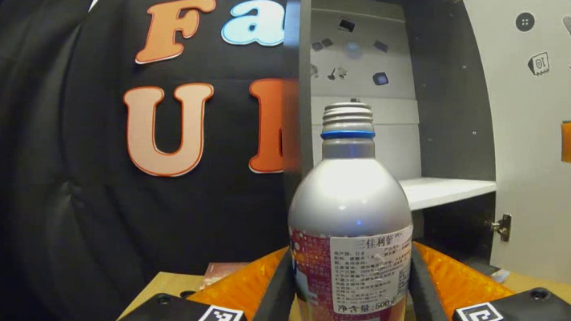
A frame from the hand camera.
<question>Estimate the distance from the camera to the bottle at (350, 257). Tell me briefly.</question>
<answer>Maybe 0.098 metres.</answer>
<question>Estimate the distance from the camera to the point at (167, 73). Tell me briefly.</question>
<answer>Maybe 0.742 metres.</answer>
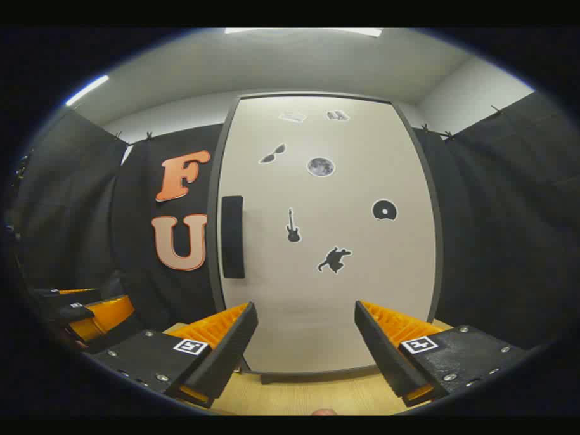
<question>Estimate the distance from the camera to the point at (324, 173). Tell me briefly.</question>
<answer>Maybe 0.347 metres.</answer>
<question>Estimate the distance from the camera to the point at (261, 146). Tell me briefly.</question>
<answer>Maybe 0.365 metres.</answer>
